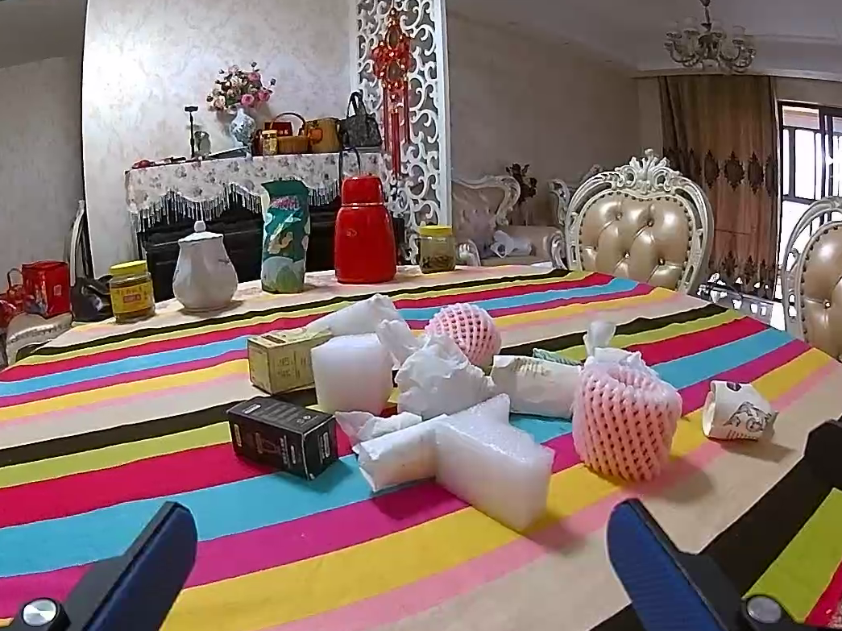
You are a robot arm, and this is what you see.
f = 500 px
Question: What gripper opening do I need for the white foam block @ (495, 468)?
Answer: Approx. 5.8cm.

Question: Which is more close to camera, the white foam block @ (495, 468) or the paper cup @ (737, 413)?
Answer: The white foam block.

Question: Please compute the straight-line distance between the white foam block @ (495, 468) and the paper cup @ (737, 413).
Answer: Approx. 23.0cm.

